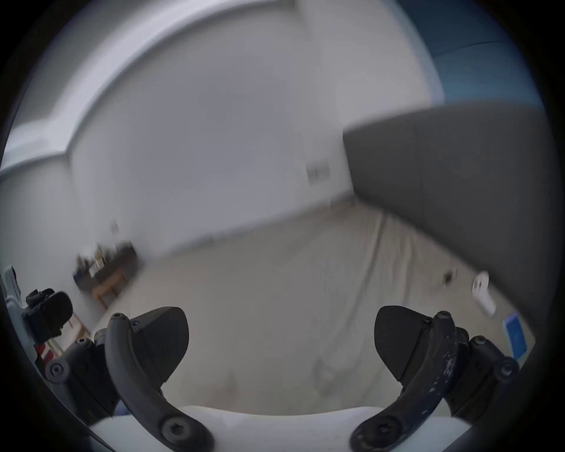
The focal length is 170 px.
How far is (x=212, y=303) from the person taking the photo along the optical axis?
612 millimetres

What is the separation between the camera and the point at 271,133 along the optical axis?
42.65 inches

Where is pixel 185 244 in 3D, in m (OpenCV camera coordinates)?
(-0.870, 0.162, 1.325)

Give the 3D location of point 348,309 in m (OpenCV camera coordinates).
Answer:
(0.193, 0.243, 0.426)

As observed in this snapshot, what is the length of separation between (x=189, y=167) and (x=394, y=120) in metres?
1.323

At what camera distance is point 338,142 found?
1.135 metres

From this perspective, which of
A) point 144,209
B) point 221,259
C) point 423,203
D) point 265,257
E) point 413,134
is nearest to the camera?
point 413,134

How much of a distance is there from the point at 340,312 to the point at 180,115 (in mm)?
1559

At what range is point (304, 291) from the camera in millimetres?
556

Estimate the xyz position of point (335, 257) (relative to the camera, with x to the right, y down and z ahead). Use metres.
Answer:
(0.218, 0.131, 0.667)

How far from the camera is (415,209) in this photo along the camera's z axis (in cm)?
54.2

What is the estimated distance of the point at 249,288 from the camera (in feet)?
2.128

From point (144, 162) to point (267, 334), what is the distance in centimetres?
155.4

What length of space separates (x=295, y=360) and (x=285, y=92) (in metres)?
1.466

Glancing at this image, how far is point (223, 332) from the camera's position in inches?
18.27

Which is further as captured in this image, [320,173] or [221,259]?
[320,173]

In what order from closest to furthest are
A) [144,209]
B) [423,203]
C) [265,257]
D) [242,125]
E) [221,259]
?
[423,203] < [265,257] < [221,259] < [242,125] < [144,209]

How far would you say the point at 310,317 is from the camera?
0.446m

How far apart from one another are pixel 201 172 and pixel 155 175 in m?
0.450

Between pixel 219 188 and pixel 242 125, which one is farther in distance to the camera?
pixel 219 188

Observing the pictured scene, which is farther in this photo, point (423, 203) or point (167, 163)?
point (167, 163)

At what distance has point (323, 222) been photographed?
101.5 centimetres

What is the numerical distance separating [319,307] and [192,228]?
1.219m
